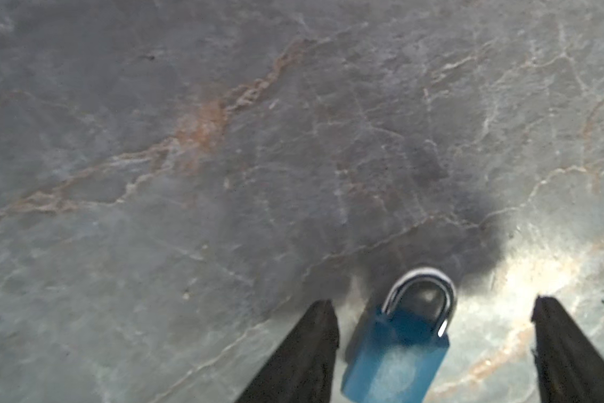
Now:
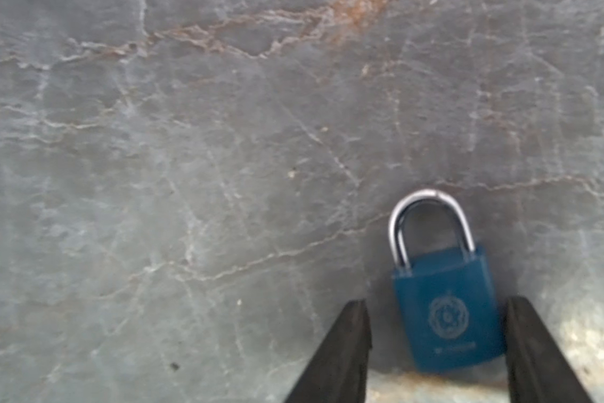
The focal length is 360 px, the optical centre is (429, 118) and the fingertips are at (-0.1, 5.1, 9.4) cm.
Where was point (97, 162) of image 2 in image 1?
out of view
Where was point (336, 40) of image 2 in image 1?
[190, 165]
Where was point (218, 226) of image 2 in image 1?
[128, 366]
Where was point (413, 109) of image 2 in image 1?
[282, 203]
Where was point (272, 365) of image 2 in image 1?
out of view
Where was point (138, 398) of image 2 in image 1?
out of view
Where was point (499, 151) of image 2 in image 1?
[369, 215]
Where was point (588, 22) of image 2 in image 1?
[412, 88]
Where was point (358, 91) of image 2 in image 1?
[226, 204]
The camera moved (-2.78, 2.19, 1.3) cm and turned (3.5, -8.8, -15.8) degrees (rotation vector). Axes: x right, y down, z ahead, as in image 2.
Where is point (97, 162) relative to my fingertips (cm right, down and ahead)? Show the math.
In image 1: out of view, so can't triangulate
Depth ≈ 10.6 cm
Right of the camera = (x - centre x) × depth / focal length = (97 - 429) × 10.6 / 360 = -9.8 cm
Down from the camera = (y - centre y) × depth / focal length = (162 - 118) × 10.6 / 360 = 1.3 cm
From the fingertips = (right, down, depth) - fingertips = (-9.8, 1.3, 10.6) - (-0.1, 5.1, 9.4) = (-9.7, -3.8, 1.2) cm
Between the fingers? no
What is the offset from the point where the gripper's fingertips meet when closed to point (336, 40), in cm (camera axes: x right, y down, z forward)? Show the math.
In image 1: (190, 165)
Lens distortion: small, but non-square pixels can throw off triangulation
Depth ≈ 9.7 cm
Right of the camera = (x - centre x) × depth / focal length = (336 - 429) × 9.7 / 360 = -2.5 cm
Down from the camera = (y - centre y) × depth / focal length = (40 - 118) × 9.7 / 360 = -2.1 cm
From the fingertips = (right, down, depth) - fingertips = (-2.5, -2.1, 9.7) - (-0.1, 5.1, 9.4) = (-2.4, -7.2, 0.3) cm
Between the fingers? no
